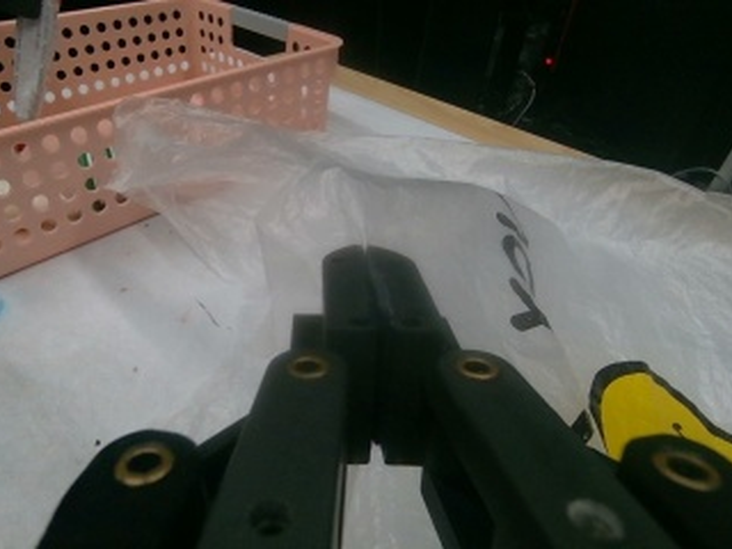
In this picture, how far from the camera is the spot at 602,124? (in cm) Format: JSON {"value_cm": 173.3}
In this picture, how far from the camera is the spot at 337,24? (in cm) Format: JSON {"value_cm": 142.1}
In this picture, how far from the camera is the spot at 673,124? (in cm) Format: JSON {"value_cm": 153.6}
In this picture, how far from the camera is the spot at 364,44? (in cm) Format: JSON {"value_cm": 145.9}
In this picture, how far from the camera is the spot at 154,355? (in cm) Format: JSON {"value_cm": 23.0}
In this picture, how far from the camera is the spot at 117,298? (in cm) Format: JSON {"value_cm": 25.8}
